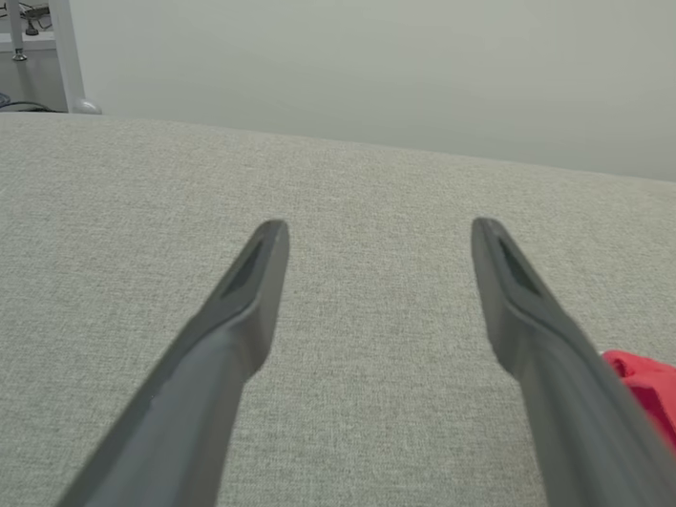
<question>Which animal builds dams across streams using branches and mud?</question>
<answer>Beavers build dams across streams with branches and mud.</answer>
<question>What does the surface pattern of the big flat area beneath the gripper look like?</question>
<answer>Fine, speckled grey weave</answer>
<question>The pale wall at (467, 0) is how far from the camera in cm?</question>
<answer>56.1</answer>
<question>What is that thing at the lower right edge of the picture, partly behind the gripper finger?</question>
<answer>A red, fabric-like item</answer>
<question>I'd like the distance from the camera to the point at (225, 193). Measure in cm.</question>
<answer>34.6</answer>
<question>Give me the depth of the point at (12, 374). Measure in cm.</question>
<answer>22.2</answer>
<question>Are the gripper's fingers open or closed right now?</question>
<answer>Open</answer>
